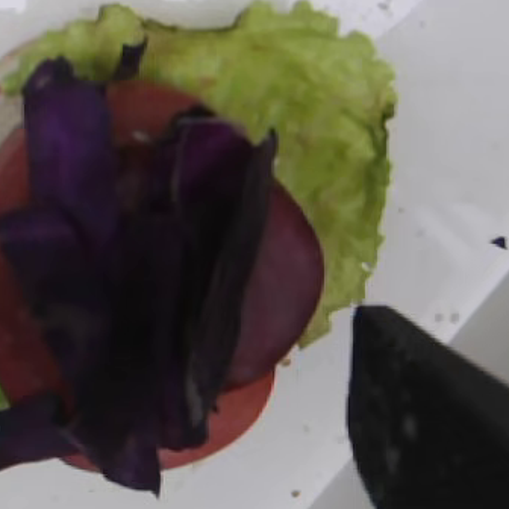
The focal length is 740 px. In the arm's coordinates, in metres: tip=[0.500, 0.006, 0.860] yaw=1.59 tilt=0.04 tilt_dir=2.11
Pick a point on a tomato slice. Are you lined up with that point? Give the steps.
Tomato slice: pixel (259, 300)
Going straight down, the gripper lands at: (147, 321)
Offset right in the image ≈ 0.024 m
Offset up in the image ≈ -0.006 m, after correcting for the viewing angle (in raw pixels, the point is above the landing spot)
Image right, in the arm's axes = (cos(yaw), sin(yaw)) = (cos(1.59), sin(1.59)) = (-0.019, 1.000)
Image up, in the arm's axes = (-sin(yaw), cos(yaw)) = (-1.000, -0.019)
Move = offset right × image right + offset up × image up = 0.024 × (-0.019, 1.000) + (-0.006) × (-1.000, -0.019) = (0.006, 0.024) m
Target = tip + move = (0.500, 0.006) + (0.006, 0.024) = (0.506, 0.030) m
Distance to move = √(0.006² + 0.024²) = 0.025 m
Lined up (within 0.02 m)? 0.025 ≥ 0.02, so no
